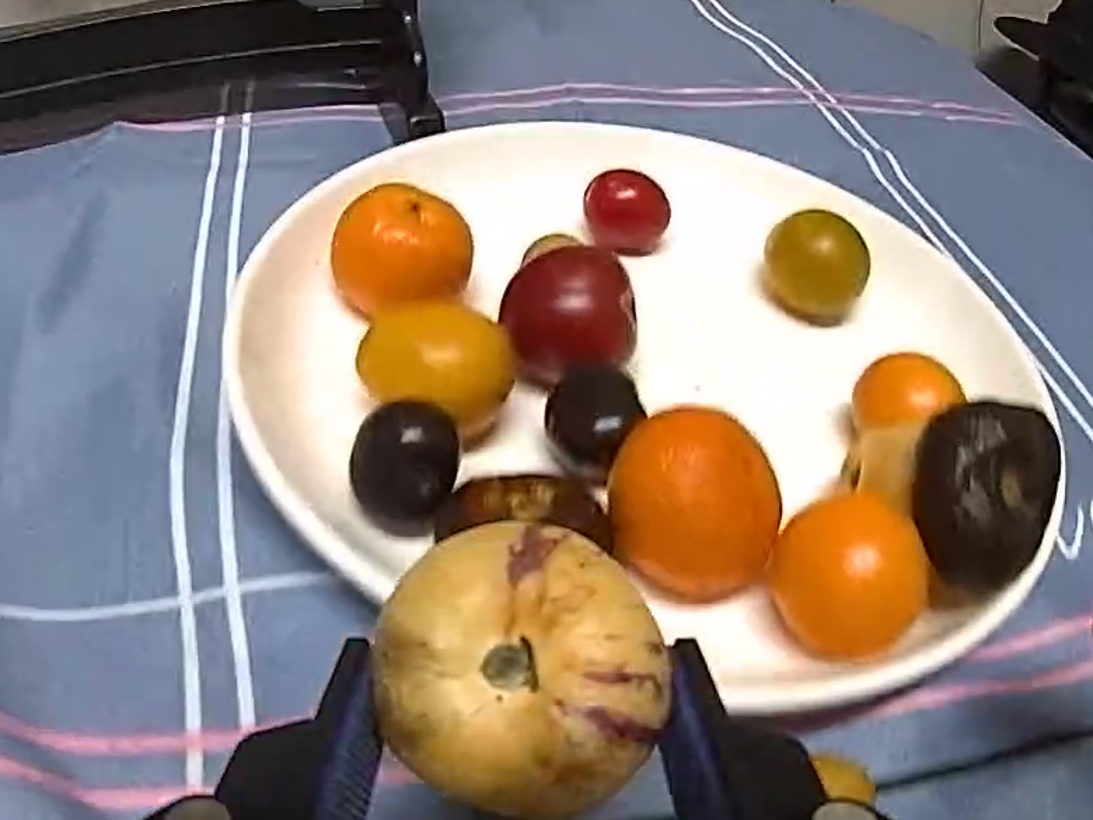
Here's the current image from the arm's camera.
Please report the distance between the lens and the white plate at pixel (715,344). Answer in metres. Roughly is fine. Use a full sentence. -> Along the camera's viewing axis, the white plate at pixel (715,344) is 0.29 m out.
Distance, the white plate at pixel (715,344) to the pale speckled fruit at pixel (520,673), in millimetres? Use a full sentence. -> The white plate at pixel (715,344) and the pale speckled fruit at pixel (520,673) are 204 mm apart.
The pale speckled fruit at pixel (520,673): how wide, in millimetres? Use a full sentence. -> The pale speckled fruit at pixel (520,673) is approximately 40 mm in width.
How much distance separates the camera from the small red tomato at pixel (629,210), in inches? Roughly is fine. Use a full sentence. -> The z-distance from the camera to the small red tomato at pixel (629,210) is 12 in.
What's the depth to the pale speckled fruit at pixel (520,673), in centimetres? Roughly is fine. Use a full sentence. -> Relative to the camera, the pale speckled fruit at pixel (520,673) sits at a depth of 10 cm.
